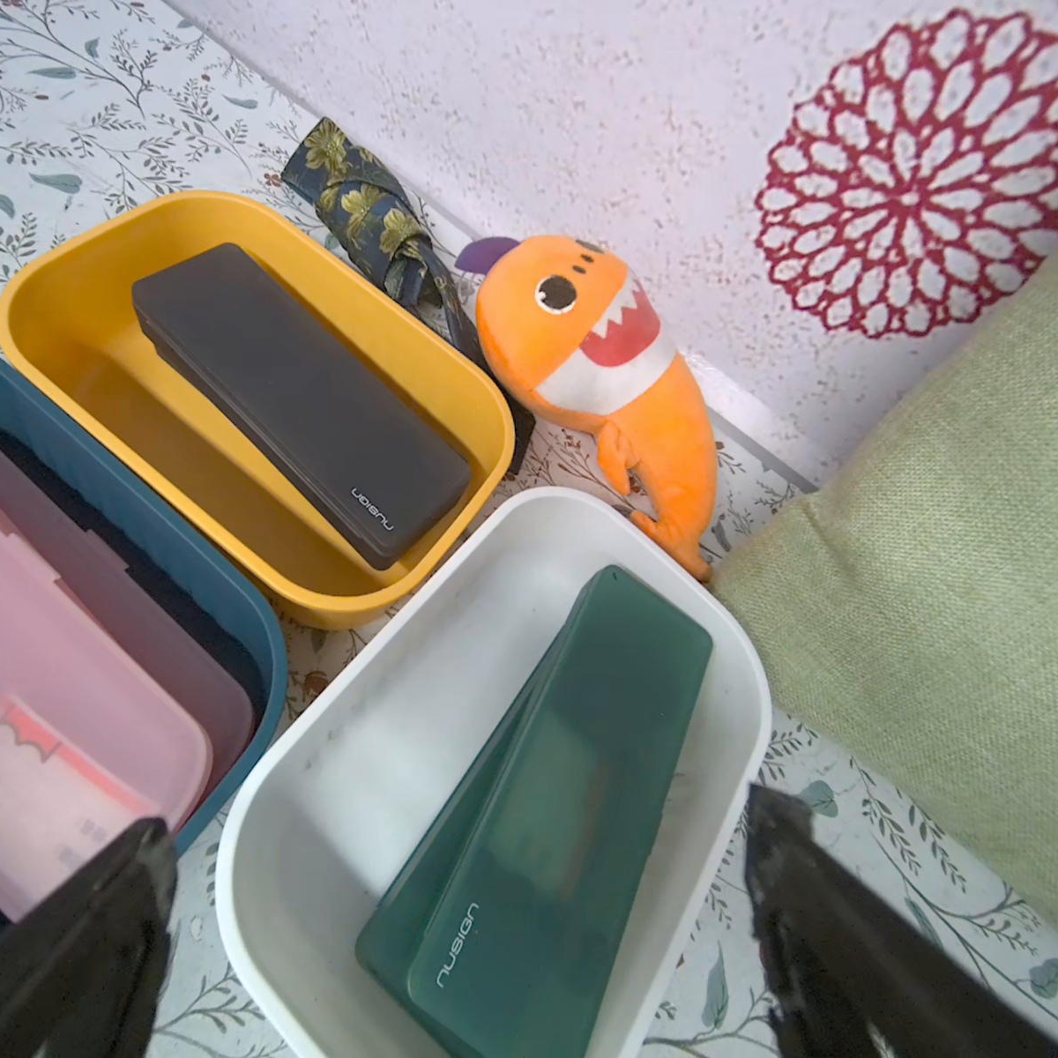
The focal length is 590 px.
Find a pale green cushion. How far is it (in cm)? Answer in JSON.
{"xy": [1029, 607], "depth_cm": 26.2}
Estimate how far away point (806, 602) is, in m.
0.328
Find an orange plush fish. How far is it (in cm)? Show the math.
Location: (583, 354)
Edges: (509, 240), (704, 533)
Apparent span = √((704 − 509)² + (533 − 240)²) = 352 px
Real span ≈ 21.3 cm
Depth = focal length × real span / apparent span = 590 × 21.3 / 352 = 35.7 cm
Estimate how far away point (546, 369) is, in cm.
35.4
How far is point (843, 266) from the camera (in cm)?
40.6
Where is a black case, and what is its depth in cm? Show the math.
Location: (318, 413)
Edges: (171, 267), (431, 526)
Apparent span = √((431 − 171)² + (526 − 267)²) = 367 px
Real span ≈ 19.9 cm
Depth = focal length × real span / apparent span = 590 × 19.9 / 367 = 32.0 cm
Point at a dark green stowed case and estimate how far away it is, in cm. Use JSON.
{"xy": [488, 942], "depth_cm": 22.4}
